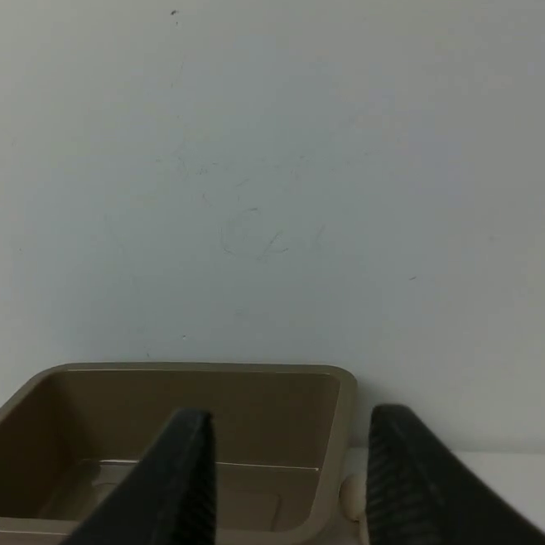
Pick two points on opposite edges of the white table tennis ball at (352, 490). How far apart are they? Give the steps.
Actual size ~ 3.5 cm
Opposite edges: (352, 474), (352, 519)
Size in pixels = 519 - 474 = 45 px
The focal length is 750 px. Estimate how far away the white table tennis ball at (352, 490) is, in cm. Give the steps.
Distance = focal length * actual size / size in pixels = 750 * 3.5 / 45 = 58.3 cm
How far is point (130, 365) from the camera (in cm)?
70.2
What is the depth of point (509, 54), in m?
0.55
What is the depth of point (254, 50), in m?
0.58
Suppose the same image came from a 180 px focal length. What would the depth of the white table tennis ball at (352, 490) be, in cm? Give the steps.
Distance = focal length * actual size / size in pixels = 180 * 3.5 / 45 = 14.0 cm
